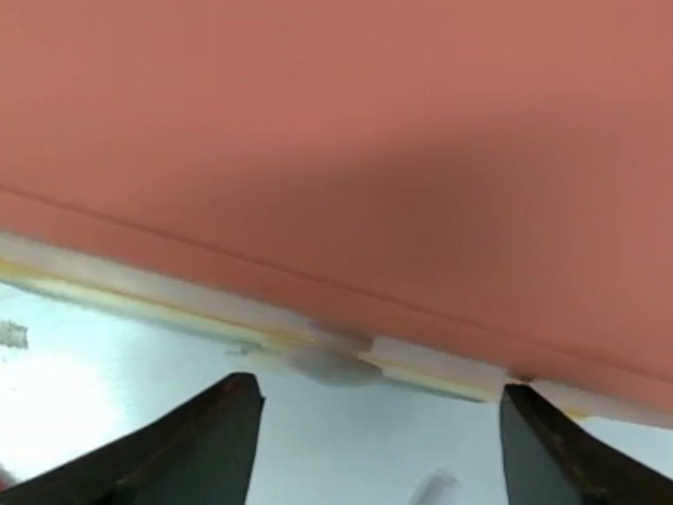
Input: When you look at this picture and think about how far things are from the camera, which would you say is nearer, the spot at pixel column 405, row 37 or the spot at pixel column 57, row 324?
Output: spot at pixel column 405, row 37
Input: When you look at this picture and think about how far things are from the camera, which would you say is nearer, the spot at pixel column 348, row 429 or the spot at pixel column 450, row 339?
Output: spot at pixel column 450, row 339
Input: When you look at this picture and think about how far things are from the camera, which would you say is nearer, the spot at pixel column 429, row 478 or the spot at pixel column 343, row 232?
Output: spot at pixel column 343, row 232
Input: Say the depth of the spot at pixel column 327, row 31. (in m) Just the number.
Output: 0.114
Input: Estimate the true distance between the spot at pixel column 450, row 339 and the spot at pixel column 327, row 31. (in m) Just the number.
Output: 0.054
